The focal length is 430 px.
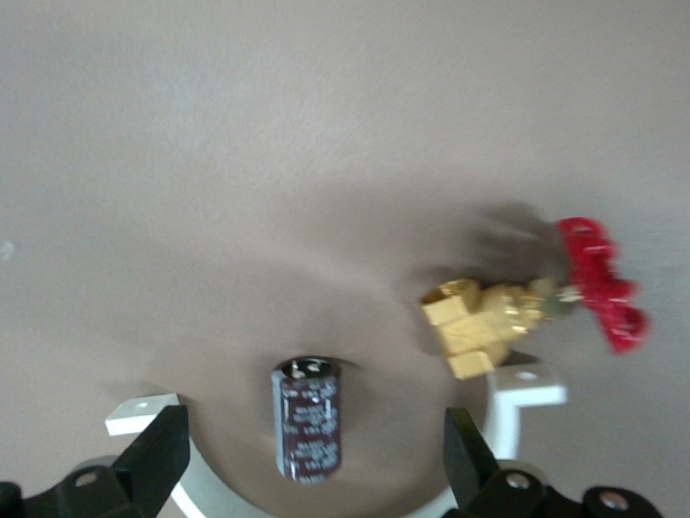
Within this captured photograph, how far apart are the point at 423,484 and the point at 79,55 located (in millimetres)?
251

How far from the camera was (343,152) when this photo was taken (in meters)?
0.18

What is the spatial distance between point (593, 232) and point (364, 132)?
0.310 feet

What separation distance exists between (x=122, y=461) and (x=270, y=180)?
119mm

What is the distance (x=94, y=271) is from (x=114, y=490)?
0.14 meters

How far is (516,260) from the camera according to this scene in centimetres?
18.2

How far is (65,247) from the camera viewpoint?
20.6cm

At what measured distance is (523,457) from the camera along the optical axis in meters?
0.20

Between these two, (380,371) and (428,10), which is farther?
(380,371)

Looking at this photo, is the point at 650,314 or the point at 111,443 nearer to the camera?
the point at 650,314

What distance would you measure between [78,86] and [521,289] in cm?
20.7

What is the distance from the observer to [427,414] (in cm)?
19.9

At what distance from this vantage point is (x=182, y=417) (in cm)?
14.4

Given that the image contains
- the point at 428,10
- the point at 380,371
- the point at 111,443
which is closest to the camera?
the point at 428,10

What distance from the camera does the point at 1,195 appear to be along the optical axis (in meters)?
0.20

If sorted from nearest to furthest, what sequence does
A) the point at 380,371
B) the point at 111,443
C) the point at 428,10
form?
the point at 428,10
the point at 380,371
the point at 111,443

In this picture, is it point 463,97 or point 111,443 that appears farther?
point 111,443

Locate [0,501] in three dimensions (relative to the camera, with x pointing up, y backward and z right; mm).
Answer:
(-53, -94, -76)

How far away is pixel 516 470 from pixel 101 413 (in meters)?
0.20

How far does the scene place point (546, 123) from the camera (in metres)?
0.17

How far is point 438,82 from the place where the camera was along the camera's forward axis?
0.572 ft

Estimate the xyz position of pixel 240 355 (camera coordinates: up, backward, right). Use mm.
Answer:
(-46, -205, -50)

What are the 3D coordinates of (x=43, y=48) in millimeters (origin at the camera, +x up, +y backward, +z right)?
(93, -191, -133)
